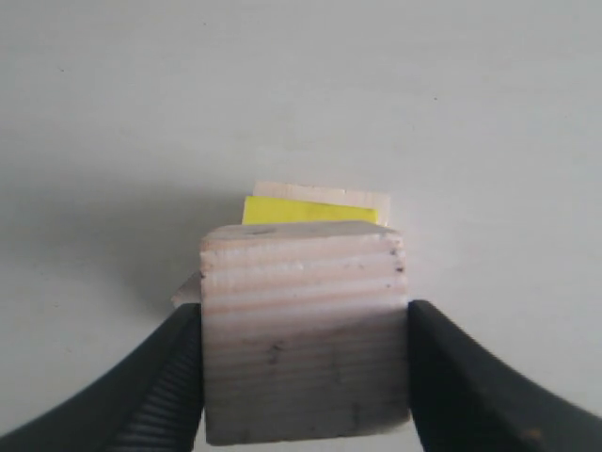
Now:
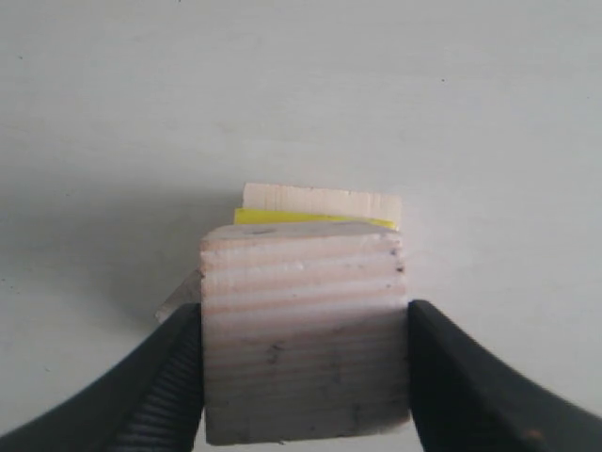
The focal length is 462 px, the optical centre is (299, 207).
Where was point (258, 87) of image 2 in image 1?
[268, 98]
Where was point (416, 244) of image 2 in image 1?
[408, 243]
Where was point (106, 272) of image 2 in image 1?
[127, 262]
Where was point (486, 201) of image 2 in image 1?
[472, 205]
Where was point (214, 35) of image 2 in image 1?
[231, 51]
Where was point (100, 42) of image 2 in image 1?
[129, 56]
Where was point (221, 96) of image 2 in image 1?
[235, 106]
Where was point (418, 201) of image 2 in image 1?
[410, 205]
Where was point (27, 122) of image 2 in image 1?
[61, 126]
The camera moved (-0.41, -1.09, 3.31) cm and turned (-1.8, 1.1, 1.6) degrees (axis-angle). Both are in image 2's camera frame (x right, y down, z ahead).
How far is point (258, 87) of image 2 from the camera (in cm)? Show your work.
In image 1: (268, 98)
Lens distortion: small
With the camera's turn undone = (268, 98) rotated by (1.8, -1.1, -1.6) degrees = (256, 83)
Disparity in y = 83 - 87 = -4 px, too small to triangulate
Depth by eye ≈ 32.6 cm
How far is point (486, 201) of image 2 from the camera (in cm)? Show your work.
In image 1: (472, 205)
Lens distortion: small
With the camera's turn undone = (472, 205) rotated by (1.8, -1.1, -1.6) degrees = (462, 186)
Disparity in x = 462 - 486 = -24 px
Pixels from centre = 462 - 299 = 163 px
Depth = (focal length * move right - pixels from centre * move ahead) / disparity = (462 * (-0.41) - 163 * 3.31) / (-24) = (-189.42 - 539.53) / (-24) = -728.95 / (-24) = 30.4 cm
